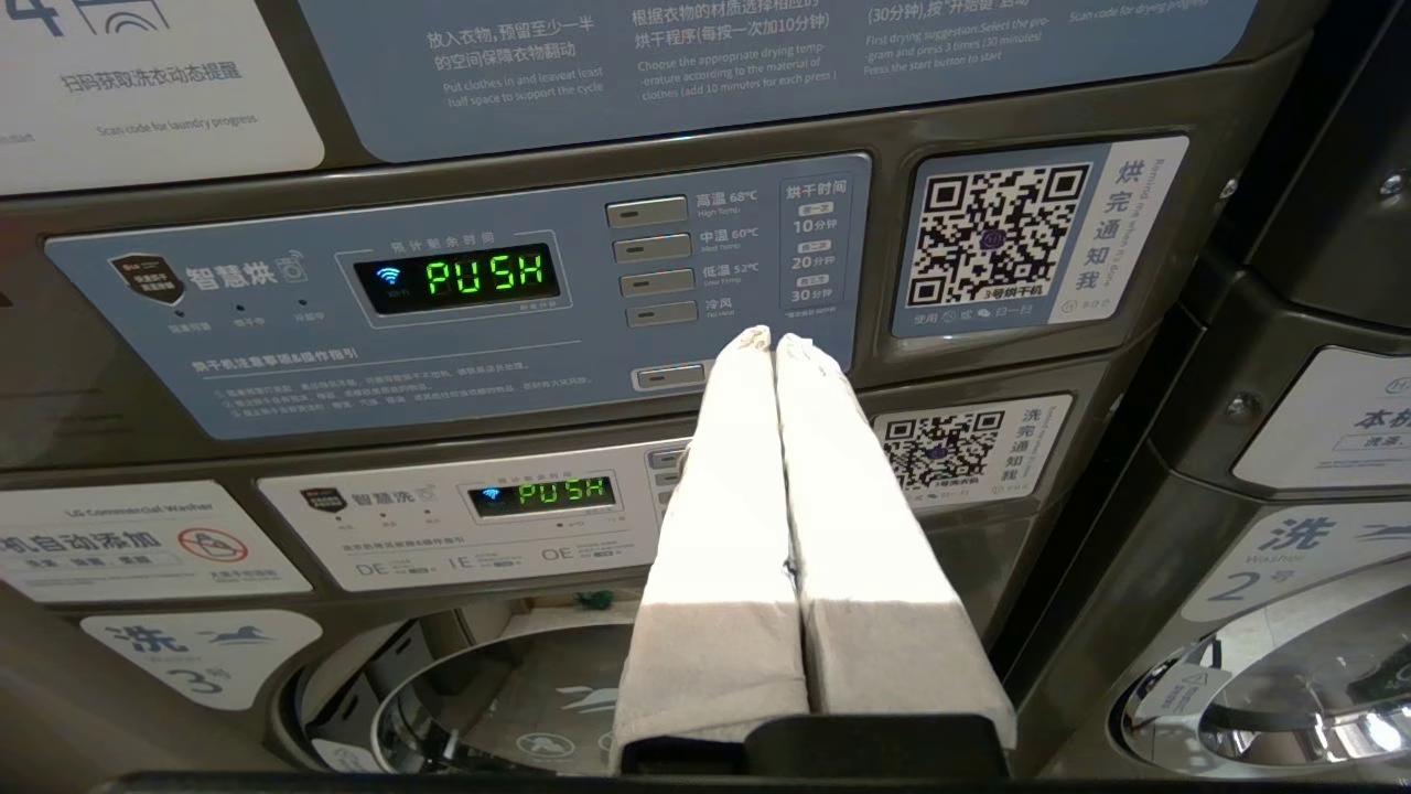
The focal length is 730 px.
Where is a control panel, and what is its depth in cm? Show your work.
Location: (463, 275)
Opposite edges: (128, 342), (859, 264)
Size in pixels = √((859 − 128)² + (342 − 264)²) = 735 px
True size ≈ 27.8 cm
Depth = focal length × true size ÷ size in pixels = 730 × 27.8 ÷ 735 = 27.6 cm
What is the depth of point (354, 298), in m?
0.26
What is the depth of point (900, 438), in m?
0.37
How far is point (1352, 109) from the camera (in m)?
0.30
